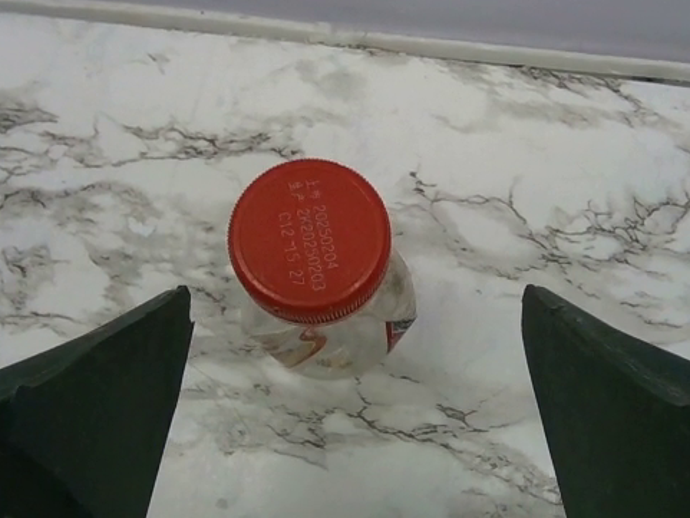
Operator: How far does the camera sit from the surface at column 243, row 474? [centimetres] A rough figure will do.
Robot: Roughly 26 centimetres.
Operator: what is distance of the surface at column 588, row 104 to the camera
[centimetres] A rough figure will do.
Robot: Roughly 31 centimetres.
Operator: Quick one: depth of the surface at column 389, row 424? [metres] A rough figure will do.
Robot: Roughly 0.26 metres.
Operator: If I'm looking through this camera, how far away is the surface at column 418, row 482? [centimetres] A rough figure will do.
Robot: Roughly 25 centimetres.
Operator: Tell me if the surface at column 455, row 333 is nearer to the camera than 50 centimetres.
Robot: Yep.
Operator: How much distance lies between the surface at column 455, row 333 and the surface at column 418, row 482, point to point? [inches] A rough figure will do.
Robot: Roughly 3 inches.
